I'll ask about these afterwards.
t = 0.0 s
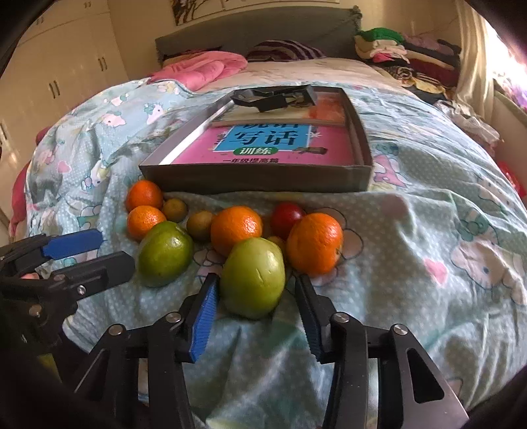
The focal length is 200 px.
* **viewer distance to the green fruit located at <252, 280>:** 10.4 cm
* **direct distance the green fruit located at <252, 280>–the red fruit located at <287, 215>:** 6.0 cm
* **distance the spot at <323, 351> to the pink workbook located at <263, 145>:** 21.8 cm
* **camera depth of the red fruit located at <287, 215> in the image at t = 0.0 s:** 14.6 cm
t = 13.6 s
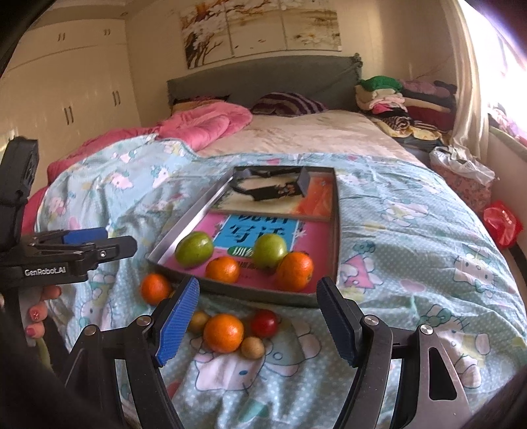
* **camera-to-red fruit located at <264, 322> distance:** 17.7 cm
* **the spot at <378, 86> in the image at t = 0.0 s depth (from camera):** 46.0 cm
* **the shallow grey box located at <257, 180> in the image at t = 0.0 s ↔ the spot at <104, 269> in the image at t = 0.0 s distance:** 12.5 cm
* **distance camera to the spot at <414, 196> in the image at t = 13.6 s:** 32.3 cm
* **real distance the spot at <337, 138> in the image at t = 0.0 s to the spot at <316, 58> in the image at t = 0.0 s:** 148.7 cm
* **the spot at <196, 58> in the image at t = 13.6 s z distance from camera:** 175.3 cm
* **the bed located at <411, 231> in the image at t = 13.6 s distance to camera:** 24.1 cm
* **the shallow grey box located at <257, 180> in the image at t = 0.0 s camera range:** 15.8 cm
